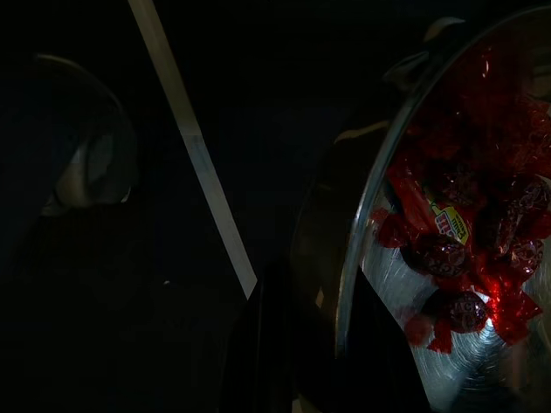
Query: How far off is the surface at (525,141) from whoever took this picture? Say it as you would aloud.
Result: fifteen centimetres
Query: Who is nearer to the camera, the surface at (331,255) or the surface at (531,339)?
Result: the surface at (331,255)
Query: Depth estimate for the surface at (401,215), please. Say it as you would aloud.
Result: fourteen centimetres
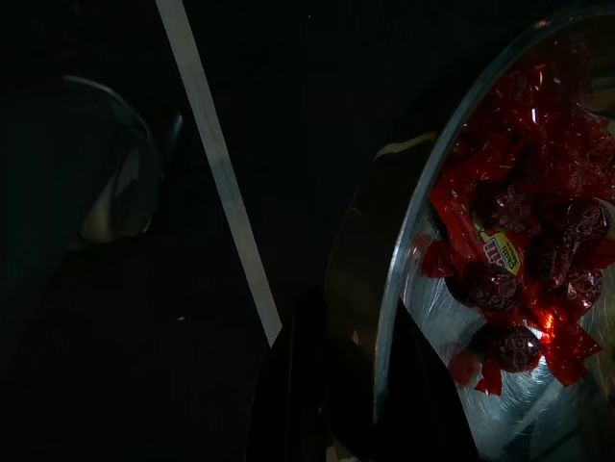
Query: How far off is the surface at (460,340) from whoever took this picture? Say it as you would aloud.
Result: fifteen centimetres
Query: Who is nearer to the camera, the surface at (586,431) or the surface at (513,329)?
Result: the surface at (513,329)
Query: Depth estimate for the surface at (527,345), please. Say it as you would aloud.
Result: fourteen centimetres
